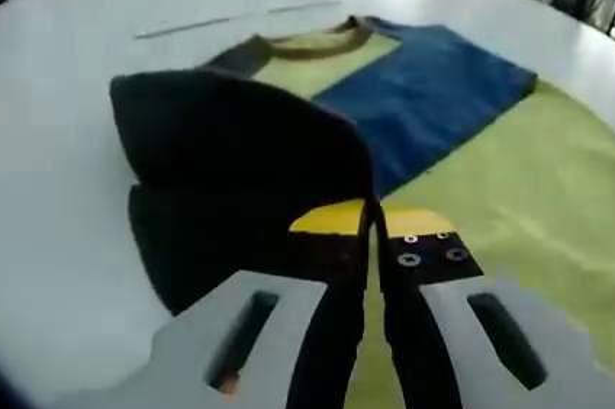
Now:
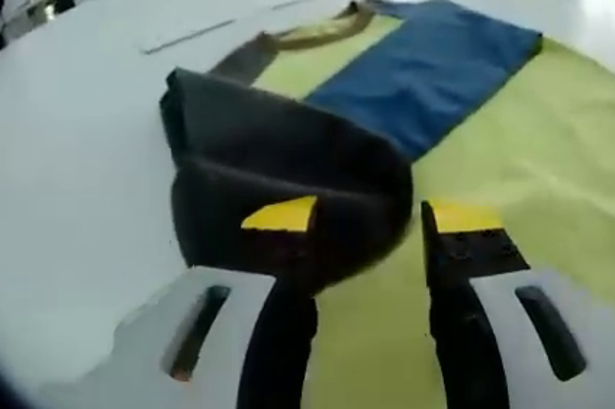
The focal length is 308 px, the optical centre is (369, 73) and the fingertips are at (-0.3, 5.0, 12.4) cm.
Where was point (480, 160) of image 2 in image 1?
[457, 198]
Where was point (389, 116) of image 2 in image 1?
[372, 140]
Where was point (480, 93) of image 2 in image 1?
[467, 129]
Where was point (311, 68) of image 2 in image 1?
[301, 80]
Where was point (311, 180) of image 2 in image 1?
[286, 196]
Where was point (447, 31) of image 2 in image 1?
[442, 60]
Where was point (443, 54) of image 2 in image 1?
[435, 83]
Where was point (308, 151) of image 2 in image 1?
[287, 166]
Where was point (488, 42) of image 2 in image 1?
[481, 77]
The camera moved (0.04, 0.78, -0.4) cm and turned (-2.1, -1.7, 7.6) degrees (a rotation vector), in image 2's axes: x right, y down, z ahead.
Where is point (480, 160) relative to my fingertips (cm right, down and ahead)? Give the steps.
Same point in image 1: (457, 198)
Lens distortion: too large to triangulate
Depth by eye ≈ 17.5 cm
Right of the camera ≈ 6.8 cm
Down from the camera ≈ 5.3 cm
From the fingertips = (right, down, depth) - fingertips = (6.8, 5.3, 17.5) - (-0.3, 5.0, 12.4) = (7.1, 0.3, 5.1) cm
Between the fingers? no
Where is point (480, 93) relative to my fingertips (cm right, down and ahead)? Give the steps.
Same point in image 1: (467, 129)
Lens distortion: small
Without the rotation = (467, 129) rotated by (2.1, 1.7, -7.6) degrees = (482, 104)
Disparity in y = 104 - 93 = 11 px
Pixels from centre = 104 - 73 = 31 px
Depth = (focal length × move down - pixels from centre × move ahead) / disparity = (308 × 0.78 - 31 × (-0.4)) / 11 = (240.24 - (-12.4)) / 11 = 252.64 / 11 = 23.0 cm
Right of the camera ≈ 8.7 cm
Down from the camera ≈ 1.6 cm
From the fingertips = (right, down, depth) - fingertips = (8.7, 1.6, 23.0) - (-0.3, 5.0, 12.4) = (9.0, -3.4, 10.6) cm
Between the fingers? no
